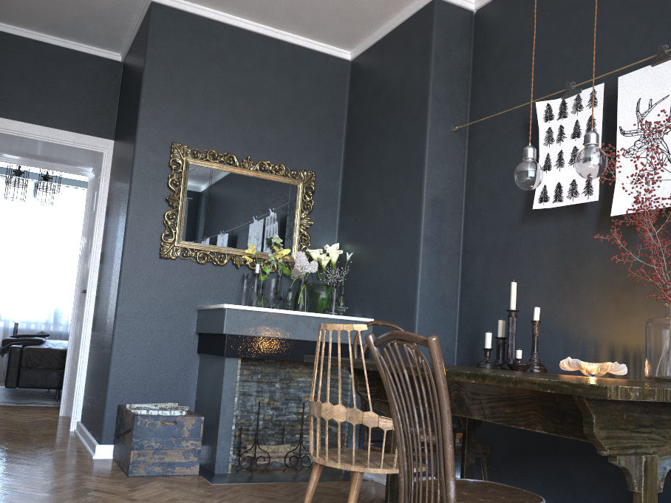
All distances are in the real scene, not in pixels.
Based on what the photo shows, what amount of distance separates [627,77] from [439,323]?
1.66 meters

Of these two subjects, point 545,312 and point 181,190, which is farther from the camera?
point 181,190

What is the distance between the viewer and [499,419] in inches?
80.3

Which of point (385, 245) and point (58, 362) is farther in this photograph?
point (58, 362)

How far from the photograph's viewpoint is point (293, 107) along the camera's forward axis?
4.78 metres

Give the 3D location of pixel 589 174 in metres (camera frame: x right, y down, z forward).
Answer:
(0.90, -0.27, 2.31)

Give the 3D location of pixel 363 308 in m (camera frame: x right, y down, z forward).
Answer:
(0.18, 0.38, 4.35)

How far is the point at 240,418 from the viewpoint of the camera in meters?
4.33

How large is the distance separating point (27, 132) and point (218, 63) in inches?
63.7

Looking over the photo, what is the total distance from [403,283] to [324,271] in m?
0.73

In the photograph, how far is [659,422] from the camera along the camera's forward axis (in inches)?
67.5

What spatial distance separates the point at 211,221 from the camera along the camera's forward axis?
440cm

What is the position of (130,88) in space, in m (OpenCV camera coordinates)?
(-1.48, -1.18, 4.78)

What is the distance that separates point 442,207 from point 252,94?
164 centimetres

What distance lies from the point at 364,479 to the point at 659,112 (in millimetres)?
2523

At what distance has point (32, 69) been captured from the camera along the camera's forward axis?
5083mm

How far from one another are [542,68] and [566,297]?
1.27 meters

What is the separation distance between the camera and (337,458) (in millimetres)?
2306

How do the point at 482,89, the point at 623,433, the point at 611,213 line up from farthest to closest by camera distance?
the point at 482,89 > the point at 611,213 > the point at 623,433

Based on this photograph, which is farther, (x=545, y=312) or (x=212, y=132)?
(x=212, y=132)

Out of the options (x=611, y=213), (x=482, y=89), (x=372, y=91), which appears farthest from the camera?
(x=372, y=91)

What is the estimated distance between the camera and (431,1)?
13.5ft

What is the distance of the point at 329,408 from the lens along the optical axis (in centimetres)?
225
